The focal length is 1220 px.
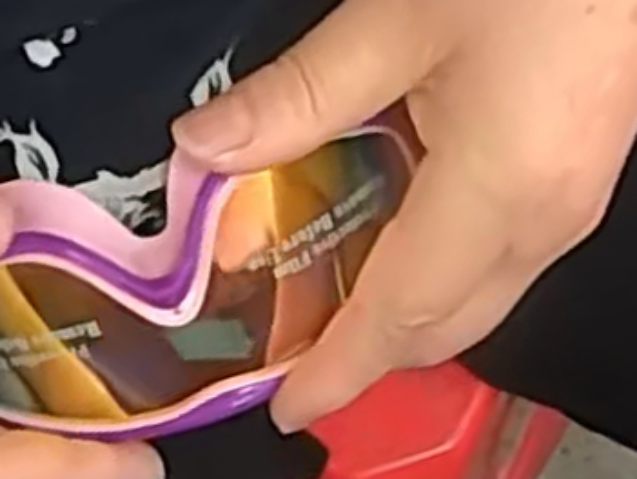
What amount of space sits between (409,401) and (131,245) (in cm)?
21.7

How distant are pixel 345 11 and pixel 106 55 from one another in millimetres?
58

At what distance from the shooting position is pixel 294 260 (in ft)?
0.93

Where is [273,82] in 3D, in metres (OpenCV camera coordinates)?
(-0.010, -0.033, 0.260)

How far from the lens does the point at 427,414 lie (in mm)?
481

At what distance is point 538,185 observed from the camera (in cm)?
24.9

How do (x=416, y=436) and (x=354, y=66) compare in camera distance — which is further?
(x=416, y=436)

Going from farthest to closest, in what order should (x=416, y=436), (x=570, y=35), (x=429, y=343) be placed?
(x=416, y=436)
(x=429, y=343)
(x=570, y=35)

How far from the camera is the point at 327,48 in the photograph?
0.847 ft

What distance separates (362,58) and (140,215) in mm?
70

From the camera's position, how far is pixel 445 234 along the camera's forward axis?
0.826ft

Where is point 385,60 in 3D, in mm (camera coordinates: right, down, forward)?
(14, -37, 255)

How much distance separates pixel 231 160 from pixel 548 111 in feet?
0.22

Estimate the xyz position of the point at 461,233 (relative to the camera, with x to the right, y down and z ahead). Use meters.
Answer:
(0.029, -0.001, 0.250)

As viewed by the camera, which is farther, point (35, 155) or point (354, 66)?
point (35, 155)

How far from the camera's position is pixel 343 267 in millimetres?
303

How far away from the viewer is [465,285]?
10.28 inches

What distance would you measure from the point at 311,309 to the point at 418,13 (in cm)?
8.4

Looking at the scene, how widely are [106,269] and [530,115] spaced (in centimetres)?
9.9

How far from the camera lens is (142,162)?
283 mm

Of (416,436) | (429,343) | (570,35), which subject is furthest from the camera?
(416,436)

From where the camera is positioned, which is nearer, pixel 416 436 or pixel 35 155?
pixel 35 155

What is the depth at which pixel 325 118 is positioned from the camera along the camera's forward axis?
260mm
